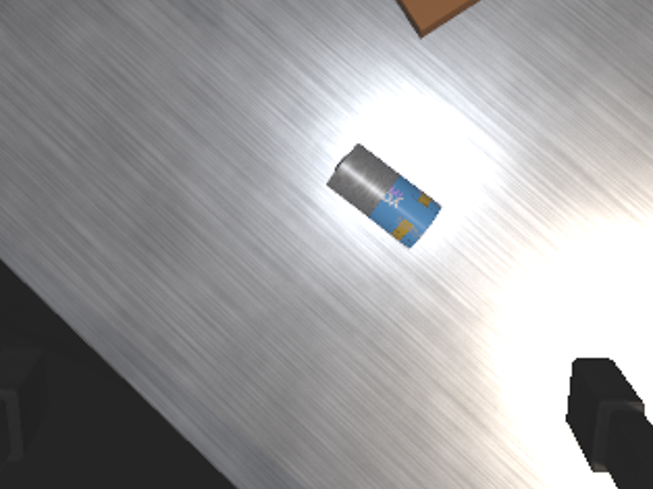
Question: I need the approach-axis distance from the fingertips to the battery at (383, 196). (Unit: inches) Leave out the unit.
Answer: 8.0

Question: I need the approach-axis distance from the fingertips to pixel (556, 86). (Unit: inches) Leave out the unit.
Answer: 9.1

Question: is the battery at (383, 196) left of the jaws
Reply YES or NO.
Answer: NO

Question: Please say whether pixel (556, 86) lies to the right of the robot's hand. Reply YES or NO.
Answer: YES

